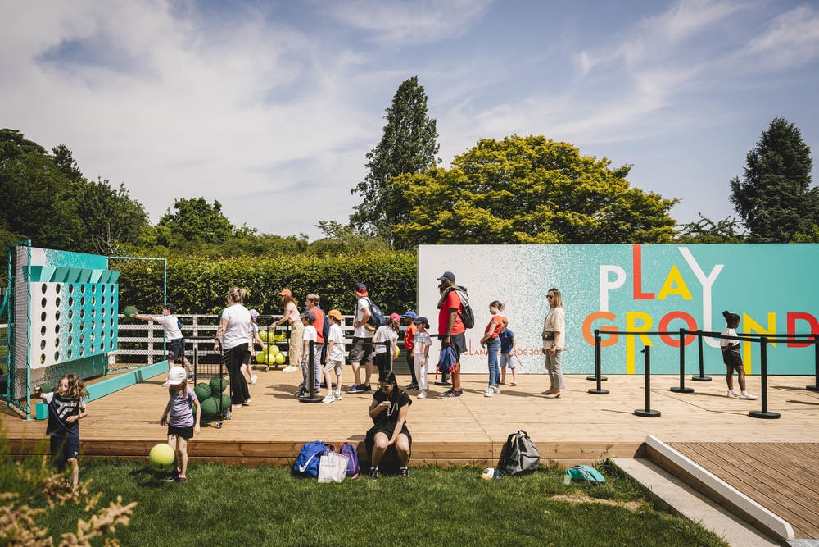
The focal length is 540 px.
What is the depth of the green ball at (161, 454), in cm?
575.0
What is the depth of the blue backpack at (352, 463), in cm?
596.1
